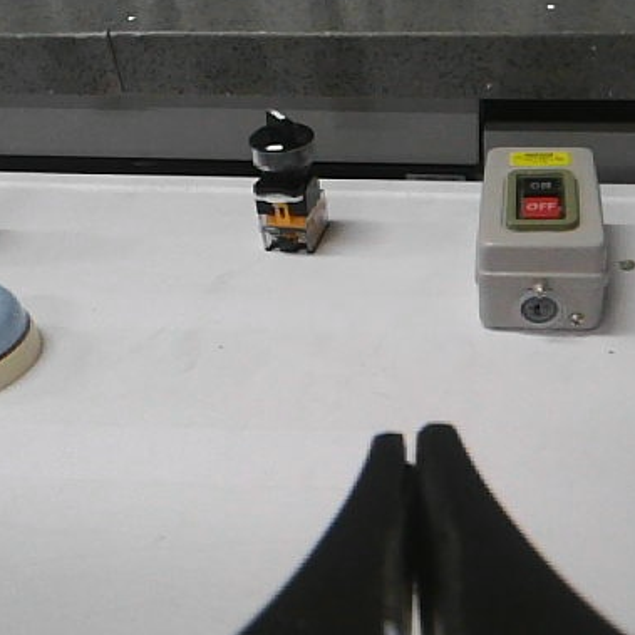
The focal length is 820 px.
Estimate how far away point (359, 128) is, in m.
0.524
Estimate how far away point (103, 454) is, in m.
0.340
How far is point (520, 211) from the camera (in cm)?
38.1
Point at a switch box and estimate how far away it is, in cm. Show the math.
Position in the image: (540, 245)
Endpoints: (478, 238), (604, 238)
Apparent span = 604 − 478 = 126 px
Actual span ≈ 5.5 cm
Distance = focal length × actual span / apparent span = 820 × 5.5 / 126 = 35.8 cm
